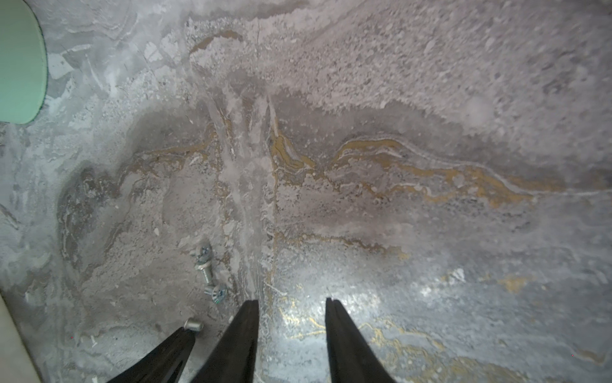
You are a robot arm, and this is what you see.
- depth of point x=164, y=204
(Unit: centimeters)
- 16.4 cm
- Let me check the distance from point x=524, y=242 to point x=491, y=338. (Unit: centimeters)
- 4.7 cm
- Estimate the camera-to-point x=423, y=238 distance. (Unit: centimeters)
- 10.9 cm
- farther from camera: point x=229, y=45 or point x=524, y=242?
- Point x=229, y=45
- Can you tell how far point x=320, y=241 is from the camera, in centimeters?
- 12.7 cm
